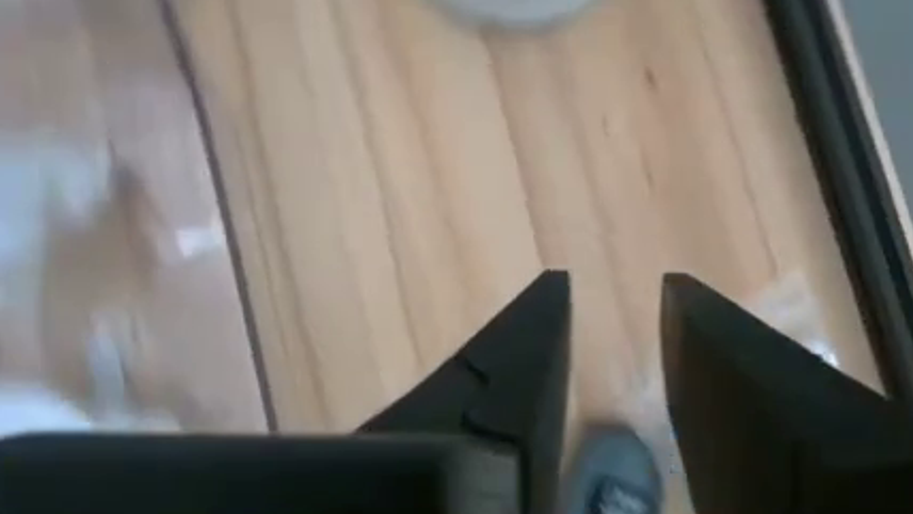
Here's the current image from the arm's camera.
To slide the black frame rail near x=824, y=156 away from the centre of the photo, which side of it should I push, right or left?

Left.

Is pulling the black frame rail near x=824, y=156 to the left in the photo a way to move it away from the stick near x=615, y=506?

No.

